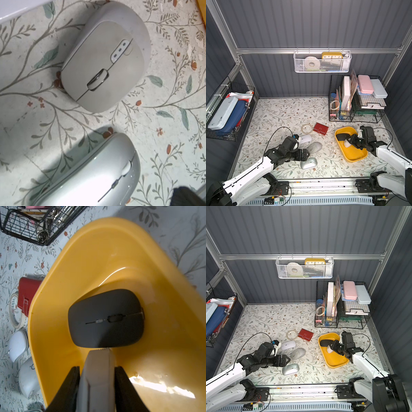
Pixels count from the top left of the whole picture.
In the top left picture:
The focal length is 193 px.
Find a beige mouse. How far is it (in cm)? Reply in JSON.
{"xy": [106, 58], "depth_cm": 15.2}
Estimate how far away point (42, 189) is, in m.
0.162
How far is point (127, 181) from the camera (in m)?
0.173
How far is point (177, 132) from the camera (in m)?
0.236
